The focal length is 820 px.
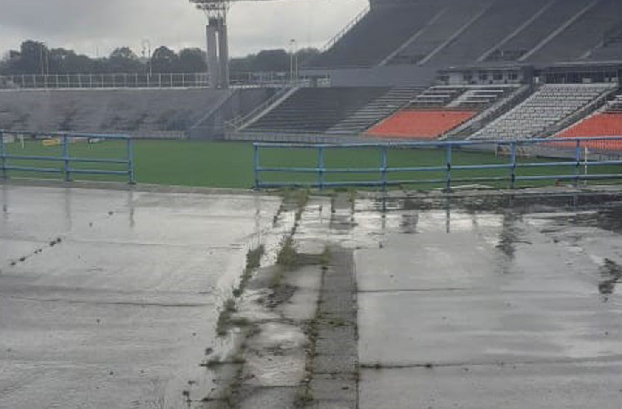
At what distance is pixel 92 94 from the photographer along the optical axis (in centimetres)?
6777

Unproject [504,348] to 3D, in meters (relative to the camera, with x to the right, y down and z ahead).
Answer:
(1.44, 1.08, 6.11)

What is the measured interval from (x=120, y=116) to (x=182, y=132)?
324 inches

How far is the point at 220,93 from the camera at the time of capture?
2472 inches

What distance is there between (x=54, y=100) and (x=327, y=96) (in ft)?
80.4

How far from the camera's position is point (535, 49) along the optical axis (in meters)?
48.6

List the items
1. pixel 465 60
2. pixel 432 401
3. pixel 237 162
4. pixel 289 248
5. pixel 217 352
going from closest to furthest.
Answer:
pixel 432 401 → pixel 217 352 → pixel 289 248 → pixel 237 162 → pixel 465 60

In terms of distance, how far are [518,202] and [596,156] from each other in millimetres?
21862

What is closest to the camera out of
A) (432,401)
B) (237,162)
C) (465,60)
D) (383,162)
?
(432,401)

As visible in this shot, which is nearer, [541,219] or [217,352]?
[217,352]

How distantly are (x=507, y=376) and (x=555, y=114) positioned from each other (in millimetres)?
37909

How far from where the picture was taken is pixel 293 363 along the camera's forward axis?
5861mm

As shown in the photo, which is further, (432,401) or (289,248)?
(289,248)

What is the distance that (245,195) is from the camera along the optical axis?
1412 centimetres

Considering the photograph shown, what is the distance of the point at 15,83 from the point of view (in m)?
78.0

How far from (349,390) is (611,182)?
44.4 feet

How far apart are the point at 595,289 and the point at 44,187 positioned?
11.0m

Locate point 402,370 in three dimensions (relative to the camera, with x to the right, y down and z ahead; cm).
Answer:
(64, 116, 572)

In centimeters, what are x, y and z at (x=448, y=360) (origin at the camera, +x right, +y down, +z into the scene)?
(99, 112, 590)

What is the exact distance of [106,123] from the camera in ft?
207

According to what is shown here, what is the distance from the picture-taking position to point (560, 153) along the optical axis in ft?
116

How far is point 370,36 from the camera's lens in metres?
64.0

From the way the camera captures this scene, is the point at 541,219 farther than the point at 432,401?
Yes
